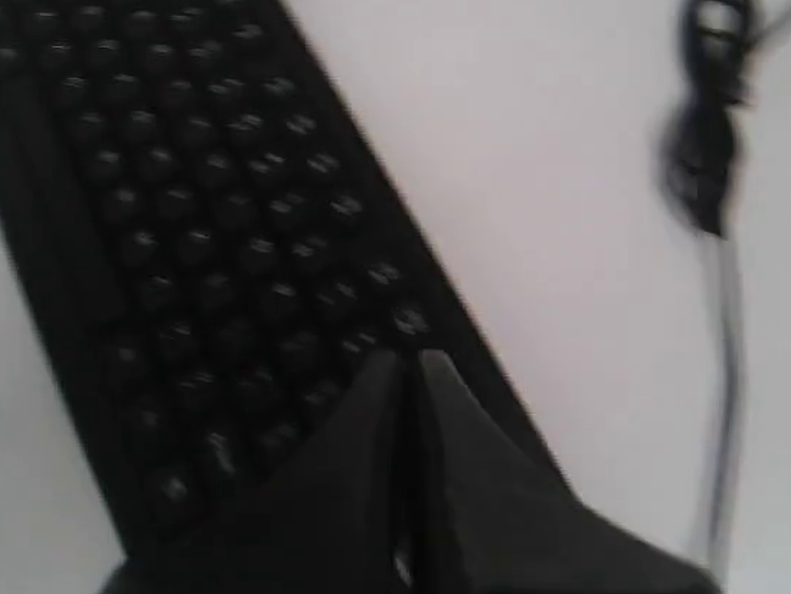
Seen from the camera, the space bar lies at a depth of 27.3 centimeters.
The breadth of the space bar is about 1.6 centimeters.
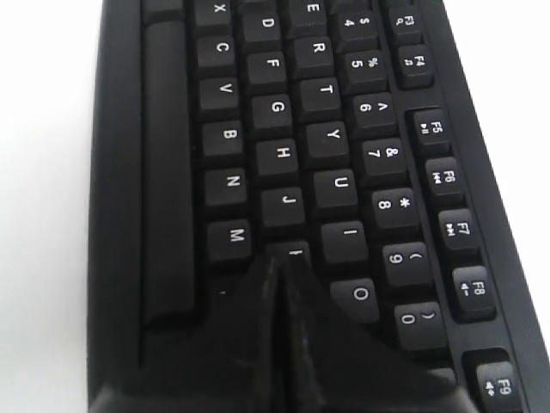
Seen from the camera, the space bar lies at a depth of 13.9 centimeters.
